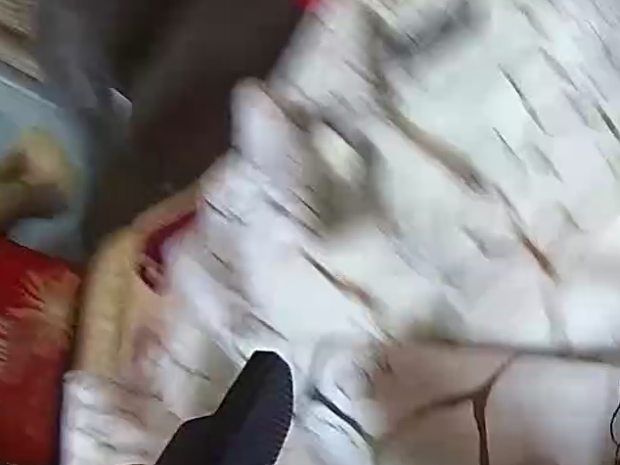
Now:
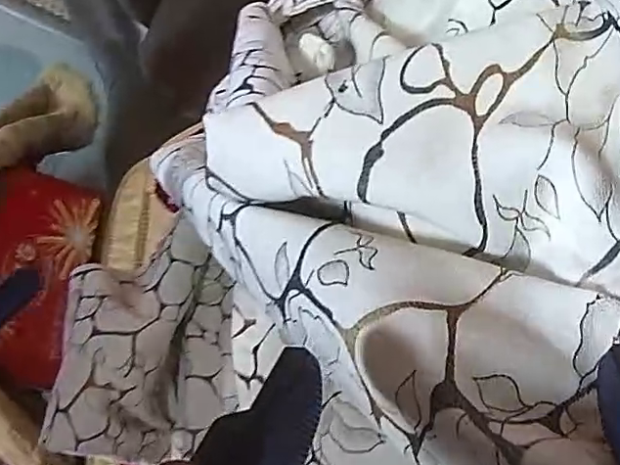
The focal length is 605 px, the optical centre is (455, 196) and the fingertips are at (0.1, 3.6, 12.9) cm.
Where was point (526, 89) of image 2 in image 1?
[594, 222]
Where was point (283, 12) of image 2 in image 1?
[294, 107]
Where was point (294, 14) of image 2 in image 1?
[307, 111]
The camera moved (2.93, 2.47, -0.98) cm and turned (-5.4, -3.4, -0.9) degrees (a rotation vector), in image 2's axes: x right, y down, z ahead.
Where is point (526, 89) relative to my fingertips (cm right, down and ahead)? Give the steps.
Match in image 1: (594, 222)
Lens distortion: small
Corrected for the turn = (594, 222) rotated by (5.4, 3.4, 0.9) degrees = (632, 167)
Shift in x = 632 - 526 = 106 px
Pixels from centre = 632 - 455 = 177 px
Depth = (focal length * move right - pixels from centre * move ahead) / shift = (605 * 2.93 - 177 * (-0.98)) / 106 = (1772.65 - (-173.46)) / 106 = 1946.11 / 106 = 18.4 cm
Right of the camera = (x - centre x) * depth / focal length = (526 - 455) * 18.4 / 605 = 2.2 cm
Down from the camera = (y - centre y) * depth / focal length = (89 - 196) * 18.4 / 605 = -3.3 cm
From the fingertips = (right, down, depth) - fingertips = (2.2, -3.3, 18.4) - (0.1, 3.6, 12.9) = (2.1, -6.9, 5.5) cm
Would the fingertips close on that exact spot? no
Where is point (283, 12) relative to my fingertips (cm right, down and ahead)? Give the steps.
Match in image 1: (294, 107)
Lens distortion: too large to triangulate
Depth ≈ 32.7 cm
Right of the camera ≈ -9.9 cm
Down from the camera ≈ -10.6 cm
From the fingertips = (right, down, depth) - fingertips = (-9.9, -10.6, 32.7) - (0.1, 3.6, 12.9) = (-10.0, -14.2, 19.8) cm
Would the fingertips close on that exact spot? no
